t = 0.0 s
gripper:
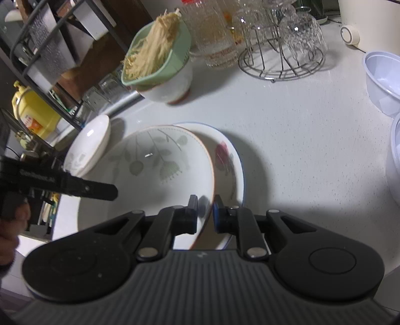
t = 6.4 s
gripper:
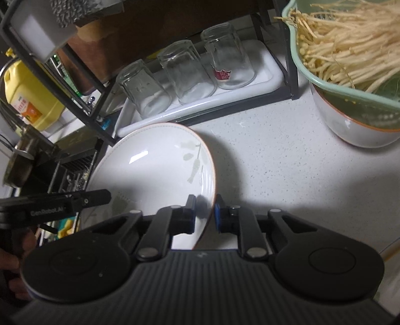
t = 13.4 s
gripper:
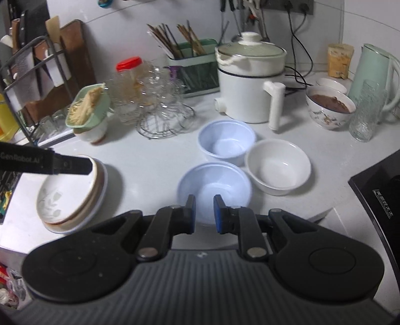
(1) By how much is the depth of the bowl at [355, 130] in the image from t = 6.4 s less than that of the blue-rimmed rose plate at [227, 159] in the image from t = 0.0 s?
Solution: 7.2 centimetres
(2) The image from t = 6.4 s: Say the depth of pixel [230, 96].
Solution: approx. 23.2 centimetres
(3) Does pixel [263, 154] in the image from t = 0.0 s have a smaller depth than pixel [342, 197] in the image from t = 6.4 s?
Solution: no
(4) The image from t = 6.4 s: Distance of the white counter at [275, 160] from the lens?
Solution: approx. 18.5 centimetres
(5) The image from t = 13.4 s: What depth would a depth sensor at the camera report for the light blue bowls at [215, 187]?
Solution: approx. 33.8 centimetres
